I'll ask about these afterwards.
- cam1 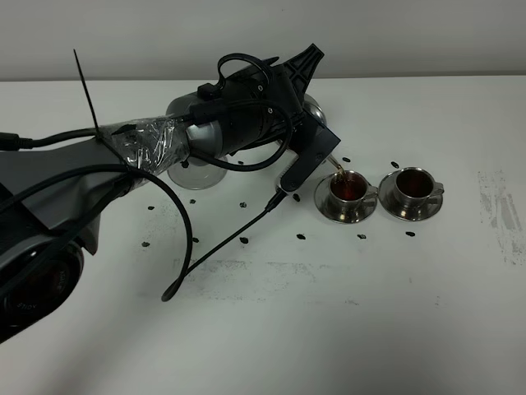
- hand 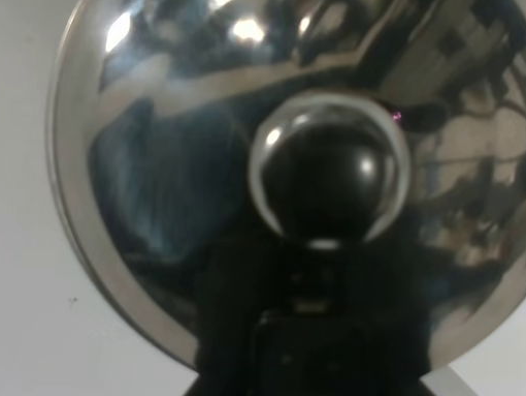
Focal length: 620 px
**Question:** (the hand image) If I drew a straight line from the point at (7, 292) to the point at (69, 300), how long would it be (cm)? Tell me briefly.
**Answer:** Taking depth into account, the point at (7, 292) and the point at (69, 300) are 3.3 centimeters apart.

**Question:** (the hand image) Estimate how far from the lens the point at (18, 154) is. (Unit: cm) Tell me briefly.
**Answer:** The depth of the point at (18, 154) is 36.5 centimeters.

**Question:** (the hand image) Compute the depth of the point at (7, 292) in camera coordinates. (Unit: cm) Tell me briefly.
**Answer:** The point at (7, 292) appears at a camera distance of 34.3 centimeters.

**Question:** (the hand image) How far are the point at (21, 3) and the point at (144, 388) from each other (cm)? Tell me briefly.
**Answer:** The straight-line distance between the point at (21, 3) and the point at (144, 388) is 23.9 centimeters.

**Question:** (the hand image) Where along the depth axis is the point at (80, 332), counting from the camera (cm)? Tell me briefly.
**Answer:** The point at (80, 332) is at a depth of 35.5 centimeters.

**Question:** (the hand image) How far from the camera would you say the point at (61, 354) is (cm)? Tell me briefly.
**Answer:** The distance between the lens and the point at (61, 354) is 34.8 centimeters.

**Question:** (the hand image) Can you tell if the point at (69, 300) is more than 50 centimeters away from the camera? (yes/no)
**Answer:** no

